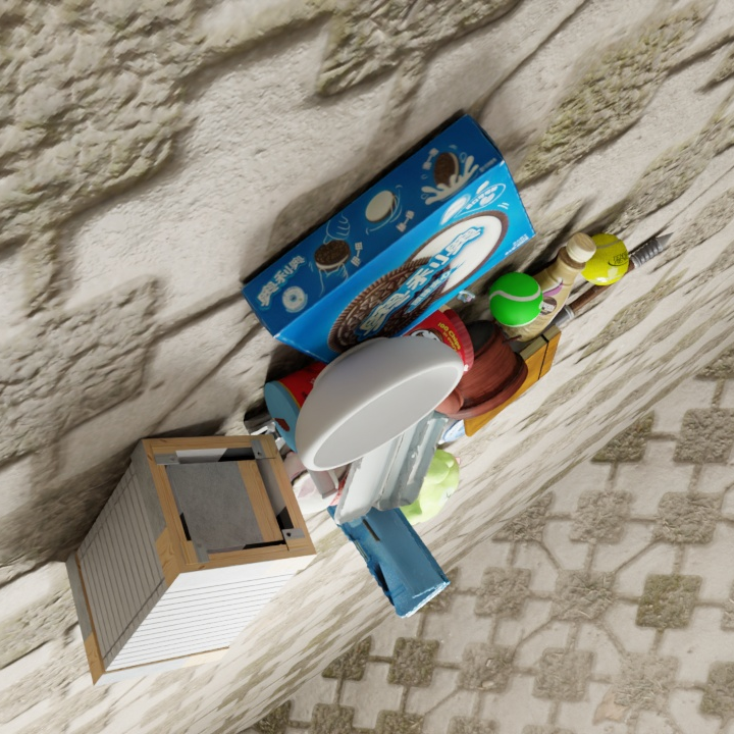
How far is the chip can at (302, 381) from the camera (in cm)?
99.8
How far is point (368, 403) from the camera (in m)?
0.848
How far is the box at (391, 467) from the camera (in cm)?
124.0
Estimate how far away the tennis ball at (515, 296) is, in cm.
111.3
